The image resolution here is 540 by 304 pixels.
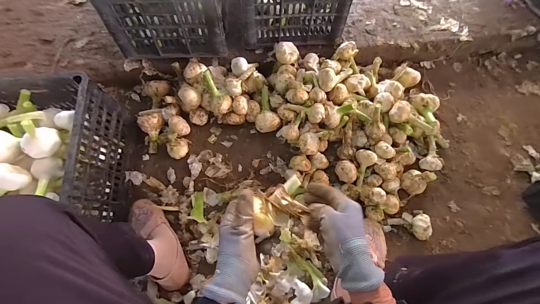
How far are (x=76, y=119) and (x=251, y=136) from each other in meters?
0.397

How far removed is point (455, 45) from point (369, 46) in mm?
289

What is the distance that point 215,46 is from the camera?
2.364 ft

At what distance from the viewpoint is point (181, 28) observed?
0.671 meters

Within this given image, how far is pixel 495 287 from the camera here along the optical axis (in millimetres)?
322

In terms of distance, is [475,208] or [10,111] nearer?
[10,111]

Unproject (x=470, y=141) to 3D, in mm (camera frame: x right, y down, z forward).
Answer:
(595, -31, 765)

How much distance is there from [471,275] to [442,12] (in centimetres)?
85.6

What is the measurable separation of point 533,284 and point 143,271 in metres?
0.569

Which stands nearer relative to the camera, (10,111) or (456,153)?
(10,111)

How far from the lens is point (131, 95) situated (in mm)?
781

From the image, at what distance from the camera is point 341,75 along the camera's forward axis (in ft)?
2.337

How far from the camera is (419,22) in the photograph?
83.4cm

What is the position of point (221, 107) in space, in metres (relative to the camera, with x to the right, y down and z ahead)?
(-0.126, -0.117, 0.676)

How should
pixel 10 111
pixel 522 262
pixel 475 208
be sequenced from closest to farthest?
pixel 522 262, pixel 10 111, pixel 475 208

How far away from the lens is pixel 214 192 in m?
0.708

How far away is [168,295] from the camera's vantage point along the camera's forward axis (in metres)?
0.605

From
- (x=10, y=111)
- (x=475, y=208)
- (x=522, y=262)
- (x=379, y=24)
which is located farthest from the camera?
(x=379, y=24)

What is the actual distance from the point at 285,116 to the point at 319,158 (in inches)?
5.58

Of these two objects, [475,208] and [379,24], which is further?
[379,24]

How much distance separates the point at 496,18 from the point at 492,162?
47.6cm

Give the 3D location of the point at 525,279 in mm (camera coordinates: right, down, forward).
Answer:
(301, 150, 304)

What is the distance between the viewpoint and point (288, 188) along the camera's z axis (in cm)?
39.9
